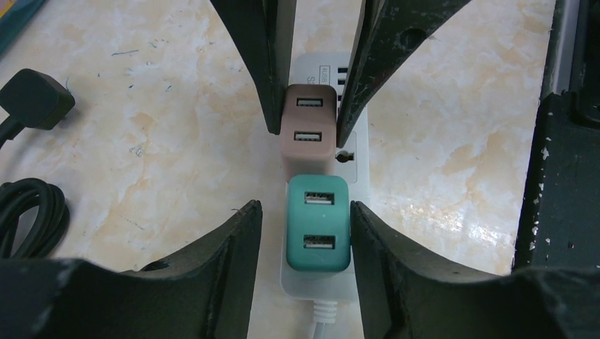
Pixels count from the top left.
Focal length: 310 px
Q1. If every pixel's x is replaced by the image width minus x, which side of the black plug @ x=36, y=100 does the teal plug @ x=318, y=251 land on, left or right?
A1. left

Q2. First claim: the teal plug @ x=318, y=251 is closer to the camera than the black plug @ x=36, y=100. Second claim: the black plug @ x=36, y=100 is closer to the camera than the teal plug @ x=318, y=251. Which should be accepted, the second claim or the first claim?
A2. the first claim

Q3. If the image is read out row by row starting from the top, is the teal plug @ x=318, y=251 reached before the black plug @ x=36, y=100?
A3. no

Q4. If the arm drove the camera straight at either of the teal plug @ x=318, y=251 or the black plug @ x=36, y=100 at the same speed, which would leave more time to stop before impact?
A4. the black plug

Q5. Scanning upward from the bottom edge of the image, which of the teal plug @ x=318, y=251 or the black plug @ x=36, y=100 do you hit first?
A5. the teal plug

